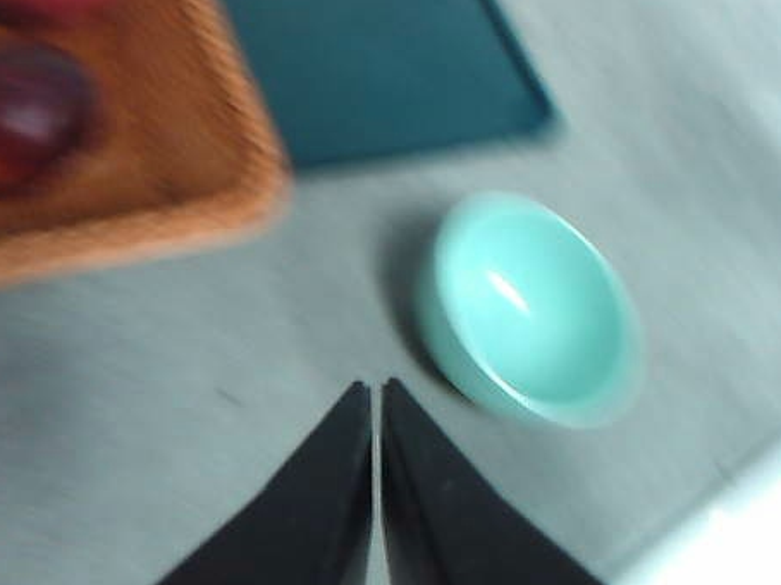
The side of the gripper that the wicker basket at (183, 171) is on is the left.
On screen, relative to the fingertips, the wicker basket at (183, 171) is higher.
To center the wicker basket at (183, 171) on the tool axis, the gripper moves 9 cm left and 4 cm down.
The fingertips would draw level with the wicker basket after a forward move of 24 cm.
